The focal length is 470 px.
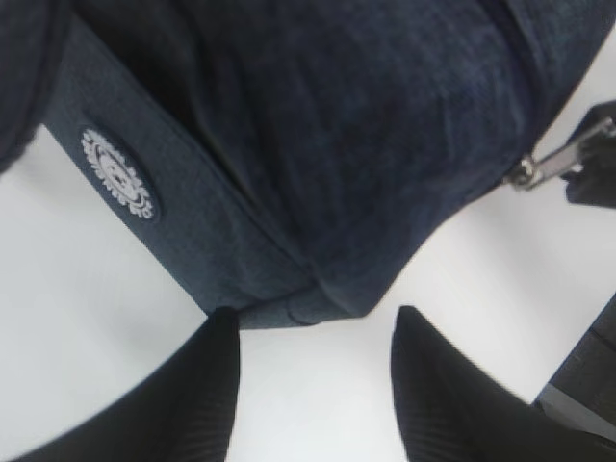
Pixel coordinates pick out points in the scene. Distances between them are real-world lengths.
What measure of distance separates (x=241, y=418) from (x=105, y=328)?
0.086m

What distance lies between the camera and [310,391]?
0.268m

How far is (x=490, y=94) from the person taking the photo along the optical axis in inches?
3.61

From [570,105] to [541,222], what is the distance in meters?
0.087

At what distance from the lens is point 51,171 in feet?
0.822

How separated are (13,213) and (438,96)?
236 millimetres

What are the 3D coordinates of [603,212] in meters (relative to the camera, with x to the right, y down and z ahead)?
(0.203, -0.002, 0.328)

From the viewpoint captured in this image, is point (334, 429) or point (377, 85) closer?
point (377, 85)

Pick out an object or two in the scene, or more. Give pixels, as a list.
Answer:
- round white badge (117, 172)

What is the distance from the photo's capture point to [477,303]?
29.8 centimetres

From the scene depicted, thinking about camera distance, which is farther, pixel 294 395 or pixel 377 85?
pixel 294 395

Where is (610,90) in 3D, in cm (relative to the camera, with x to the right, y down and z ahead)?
(21.6, -8.9, 34.0)

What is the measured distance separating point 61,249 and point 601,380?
1349 millimetres

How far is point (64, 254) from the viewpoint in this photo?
0.812ft

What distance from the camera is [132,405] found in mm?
77

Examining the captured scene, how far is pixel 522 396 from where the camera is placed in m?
0.297

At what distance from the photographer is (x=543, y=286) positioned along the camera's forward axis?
1.018ft
